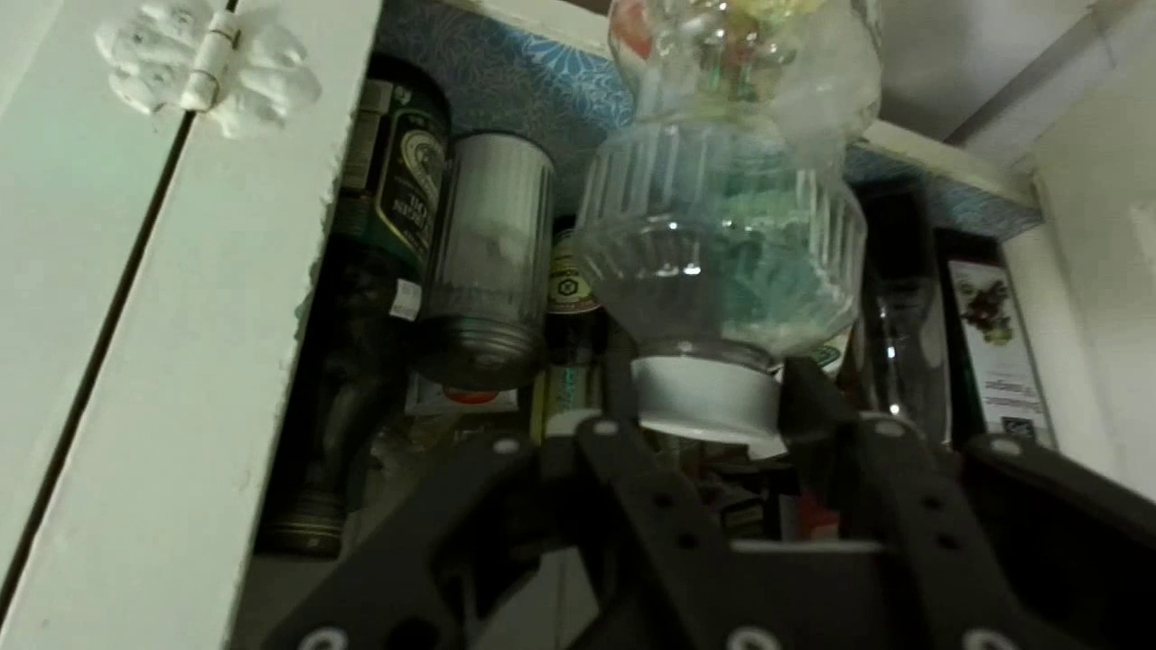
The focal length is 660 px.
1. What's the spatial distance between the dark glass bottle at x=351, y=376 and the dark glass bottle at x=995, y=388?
Roughly 37.7 centimetres
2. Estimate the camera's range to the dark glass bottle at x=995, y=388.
Roughly 41.1 centimetres
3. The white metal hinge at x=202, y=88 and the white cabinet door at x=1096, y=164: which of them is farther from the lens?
The white cabinet door
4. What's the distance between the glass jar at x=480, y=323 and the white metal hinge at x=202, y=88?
Roughly 16.2 centimetres
